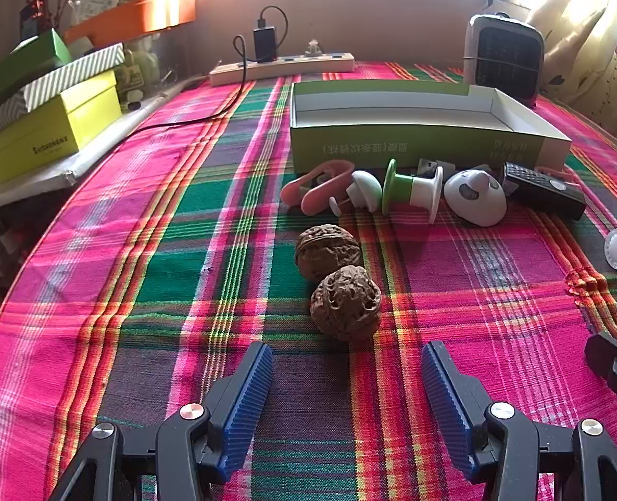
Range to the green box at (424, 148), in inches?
Roughly 8.3 inches.

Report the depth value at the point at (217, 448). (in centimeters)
Roughly 6.6 centimeters.

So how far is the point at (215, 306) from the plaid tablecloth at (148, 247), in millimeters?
Roughly 74 millimeters.

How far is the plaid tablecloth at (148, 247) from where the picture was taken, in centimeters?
Roughly 18.6 centimeters.

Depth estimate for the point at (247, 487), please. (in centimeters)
Roughly 8.8 centimeters.

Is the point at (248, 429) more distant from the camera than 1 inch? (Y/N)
Y.

